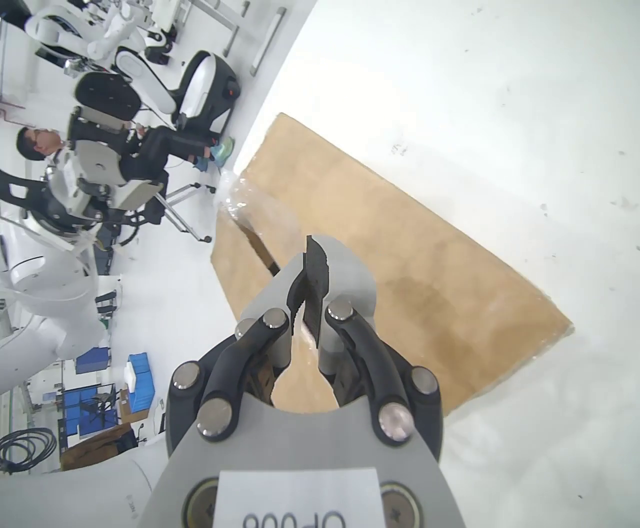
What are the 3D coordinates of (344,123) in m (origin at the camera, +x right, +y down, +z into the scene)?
(0.061, -0.235, 0.410)

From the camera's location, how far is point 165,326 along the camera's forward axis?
2672mm

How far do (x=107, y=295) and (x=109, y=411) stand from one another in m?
2.159

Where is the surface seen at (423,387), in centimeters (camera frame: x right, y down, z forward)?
(3.3, 3.7, 6.7)

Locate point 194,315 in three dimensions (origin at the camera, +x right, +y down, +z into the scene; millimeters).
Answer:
(-1046, 521, 2176)

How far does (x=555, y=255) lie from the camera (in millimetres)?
216

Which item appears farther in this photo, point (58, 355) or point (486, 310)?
point (58, 355)

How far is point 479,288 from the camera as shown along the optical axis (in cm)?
12.7

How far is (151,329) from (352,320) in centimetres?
366.4

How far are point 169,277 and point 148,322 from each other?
0.949 m

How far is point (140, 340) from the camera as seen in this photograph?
336.5cm

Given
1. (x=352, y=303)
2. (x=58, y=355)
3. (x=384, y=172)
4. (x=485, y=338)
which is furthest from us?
(x=58, y=355)

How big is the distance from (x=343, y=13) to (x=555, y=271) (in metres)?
0.542

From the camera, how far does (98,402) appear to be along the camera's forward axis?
4.319 metres

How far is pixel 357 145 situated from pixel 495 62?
200 millimetres

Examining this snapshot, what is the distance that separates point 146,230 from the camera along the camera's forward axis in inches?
134.00

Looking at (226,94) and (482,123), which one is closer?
(482,123)

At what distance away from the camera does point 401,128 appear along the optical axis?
0.335m

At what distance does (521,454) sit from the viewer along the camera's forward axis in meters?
0.224

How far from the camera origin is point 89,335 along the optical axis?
48.4cm

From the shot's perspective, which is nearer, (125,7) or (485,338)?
(485,338)

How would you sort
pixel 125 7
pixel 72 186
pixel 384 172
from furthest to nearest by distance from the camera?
pixel 125 7
pixel 384 172
pixel 72 186

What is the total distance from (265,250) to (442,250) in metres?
0.172
